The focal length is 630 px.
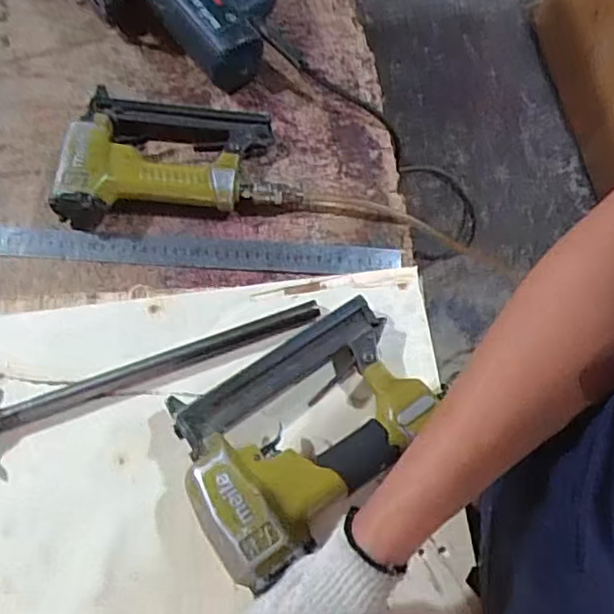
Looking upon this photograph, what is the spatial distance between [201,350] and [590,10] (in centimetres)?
112.4

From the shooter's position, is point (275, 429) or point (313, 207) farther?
point (313, 207)

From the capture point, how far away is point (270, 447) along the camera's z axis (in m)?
0.49

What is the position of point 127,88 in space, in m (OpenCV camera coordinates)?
(-0.187, -0.228, 0.656)

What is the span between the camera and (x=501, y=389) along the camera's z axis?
0.35 m

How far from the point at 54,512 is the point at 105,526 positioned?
42 millimetres

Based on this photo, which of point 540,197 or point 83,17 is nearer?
point 83,17

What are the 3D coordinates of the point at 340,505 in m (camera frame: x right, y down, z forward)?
(0.025, 0.149, 0.474)

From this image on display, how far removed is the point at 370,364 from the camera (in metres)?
0.51

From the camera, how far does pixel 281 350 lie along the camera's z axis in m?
0.51

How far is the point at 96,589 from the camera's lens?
0.48m

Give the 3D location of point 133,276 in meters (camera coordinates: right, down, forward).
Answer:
(-0.162, -0.028, 0.588)

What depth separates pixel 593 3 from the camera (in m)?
1.21

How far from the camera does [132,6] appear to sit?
645 mm

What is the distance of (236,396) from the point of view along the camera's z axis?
0.50 meters

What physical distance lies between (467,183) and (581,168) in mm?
257

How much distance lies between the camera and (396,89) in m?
1.54

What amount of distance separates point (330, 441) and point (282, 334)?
0.10m

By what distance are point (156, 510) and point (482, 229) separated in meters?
1.11

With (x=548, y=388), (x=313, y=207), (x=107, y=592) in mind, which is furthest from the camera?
(x=313, y=207)

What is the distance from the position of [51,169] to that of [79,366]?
0.21 m

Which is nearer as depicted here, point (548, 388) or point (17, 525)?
point (548, 388)

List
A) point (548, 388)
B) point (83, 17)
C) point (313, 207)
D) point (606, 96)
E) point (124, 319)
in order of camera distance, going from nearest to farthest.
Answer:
point (548, 388) → point (124, 319) → point (313, 207) → point (83, 17) → point (606, 96)
